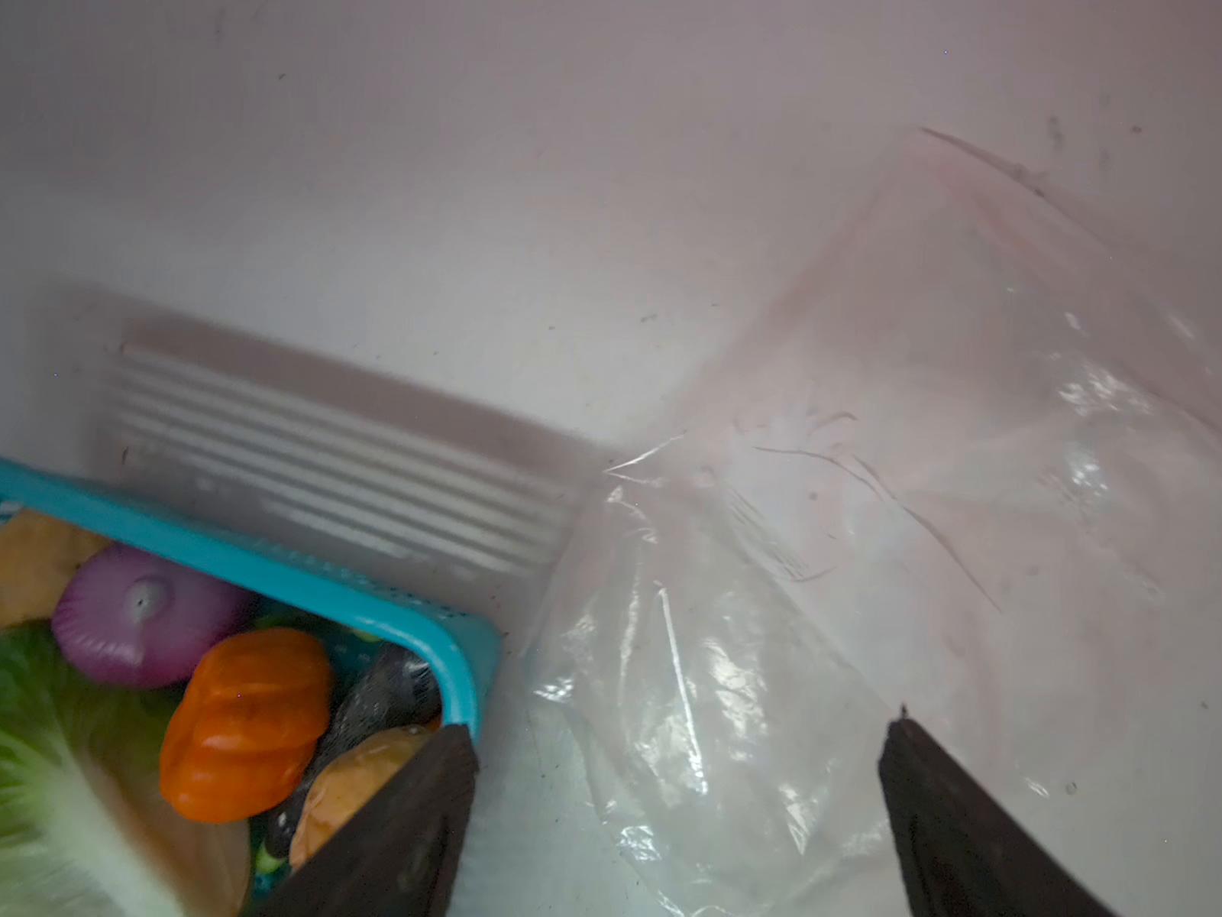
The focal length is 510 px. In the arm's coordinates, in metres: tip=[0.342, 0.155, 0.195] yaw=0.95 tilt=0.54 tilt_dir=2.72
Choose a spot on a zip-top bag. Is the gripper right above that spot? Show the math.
Zip-top bag: pixel (927, 493)
Going straight down, the gripper lands at: (713, 579)
Error right in the image ≈ 0.112 m
Error up in the image ≈ 0.043 m
Image right, in the arm's axes = (cos(yaw), sin(yaw)) = (cos(0.95), sin(0.95)) = (0.582, 0.813)
Image up, in the arm's axes = (-sin(yaw), cos(yaw)) = (-0.813, 0.582)
Move = error right × image right + error up × image up = 0.112 × (0.582, 0.813) + 0.043 × (-0.813, 0.582) = (0.030, 0.116) m
Goal = tip + move = (0.342, 0.155) + (0.030, 0.116) = (0.372, 0.271) m
Length of the move = √(0.030² + 0.116²) = 0.120 m
Lined up (within 0.02 m)? 0.120 ≥ 0.02, so no
